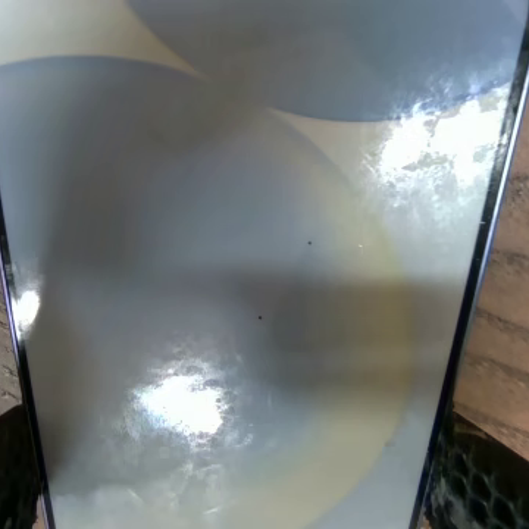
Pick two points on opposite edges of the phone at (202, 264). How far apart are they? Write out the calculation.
Physical size ≈ 8.3 cm
Edges: (2, 264), (484, 264)
Size in pixels = 484 − 2 = 482 px
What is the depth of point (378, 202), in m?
0.077
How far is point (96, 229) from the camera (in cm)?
8.0
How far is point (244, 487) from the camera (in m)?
0.098
